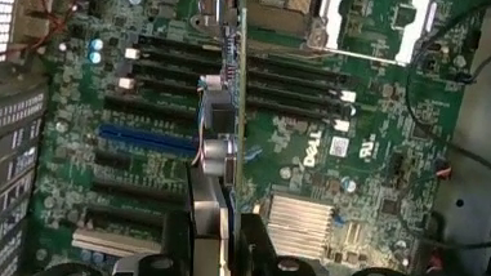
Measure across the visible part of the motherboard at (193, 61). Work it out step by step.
Physical size: about 29.2 cm
Endpoints: (43, 48), (463, 86)
Size in the image = sqrt((463 - 43)^2 + (86 - 48)^2) = 422 px
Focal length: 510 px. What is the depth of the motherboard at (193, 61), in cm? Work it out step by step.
Depth = focal length * physical size / size in the image = 510 * 29.2 / 422 = 35.3 cm
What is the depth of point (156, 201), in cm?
36.5
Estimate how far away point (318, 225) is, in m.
0.357
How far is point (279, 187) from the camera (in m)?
0.360
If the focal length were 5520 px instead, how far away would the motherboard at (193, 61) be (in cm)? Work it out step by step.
Depth = focal length * physical size / size in the image = 5520 * 29.2 / 422 = 382.0 cm
